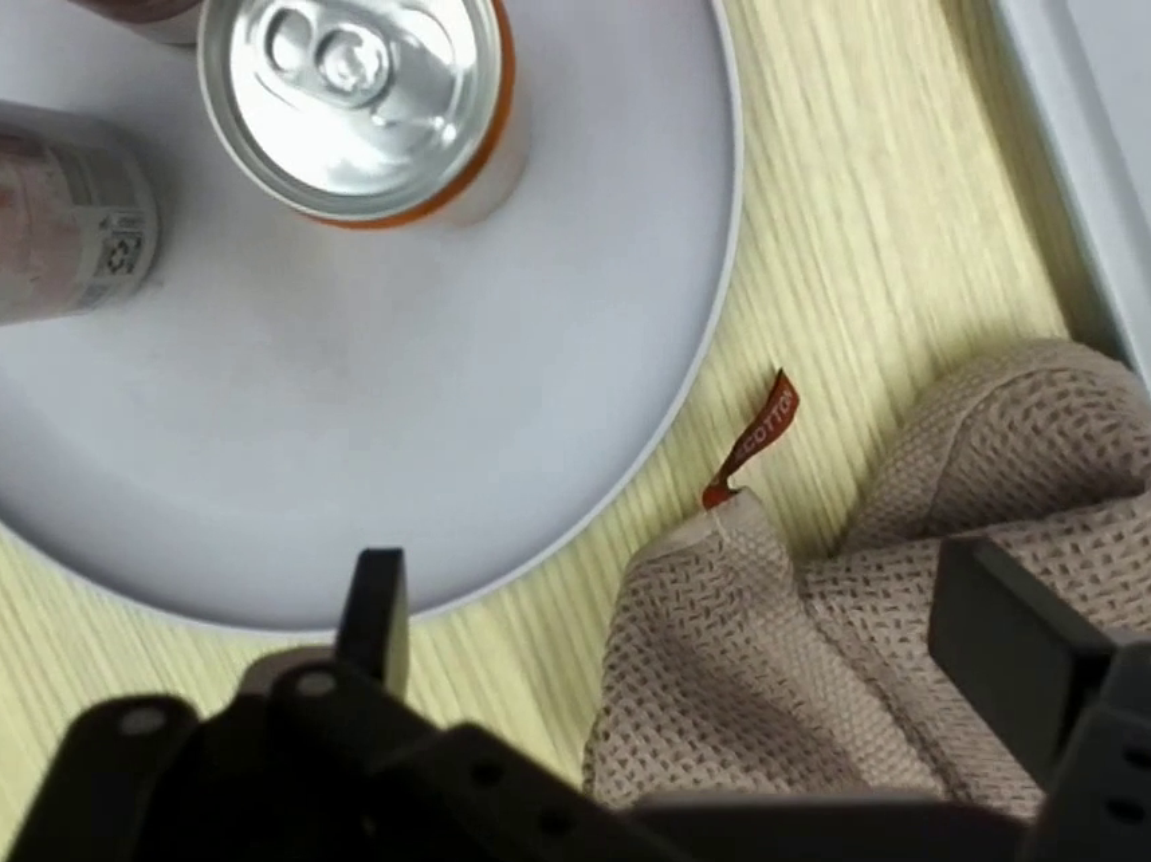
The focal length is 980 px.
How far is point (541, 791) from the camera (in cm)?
8.7
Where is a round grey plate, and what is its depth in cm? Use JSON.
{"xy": [349, 390], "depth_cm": 29.3}
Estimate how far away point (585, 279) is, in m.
0.276
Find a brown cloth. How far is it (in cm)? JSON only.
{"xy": [778, 695], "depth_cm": 27.0}
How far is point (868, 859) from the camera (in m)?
0.086
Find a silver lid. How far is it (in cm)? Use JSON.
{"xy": [349, 82], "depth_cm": 17.4}
